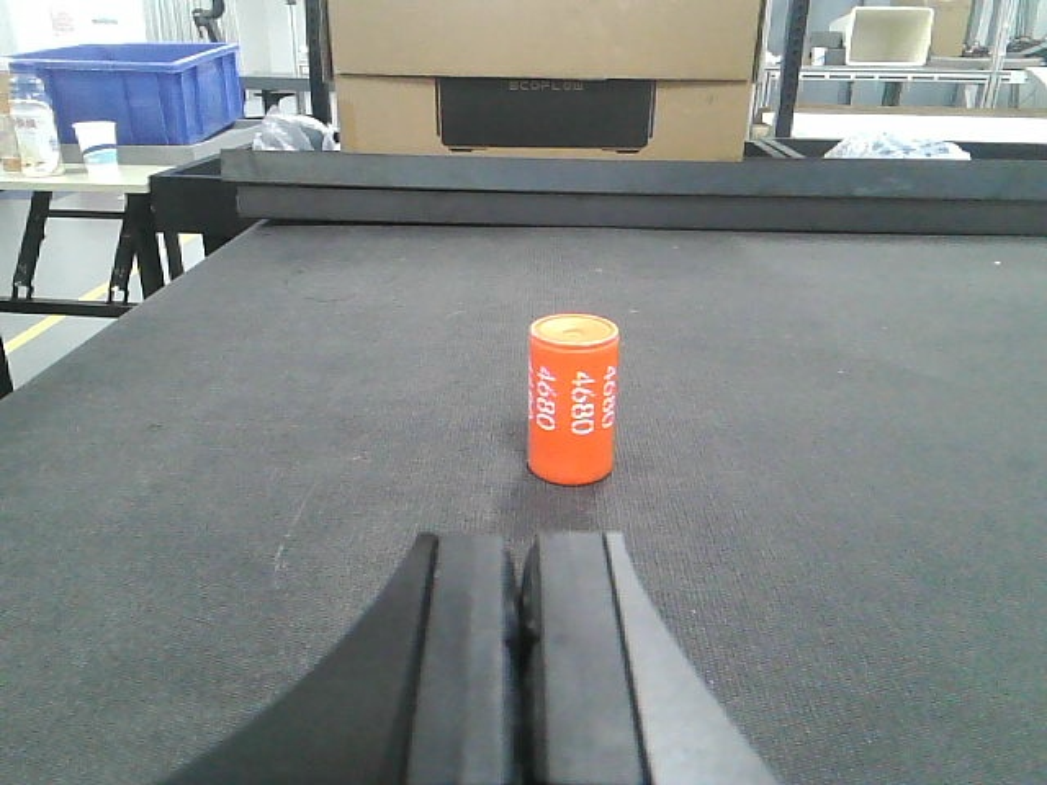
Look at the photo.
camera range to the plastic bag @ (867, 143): 1660 millimetres
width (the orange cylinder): 44 millimetres
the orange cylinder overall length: 88 millimetres
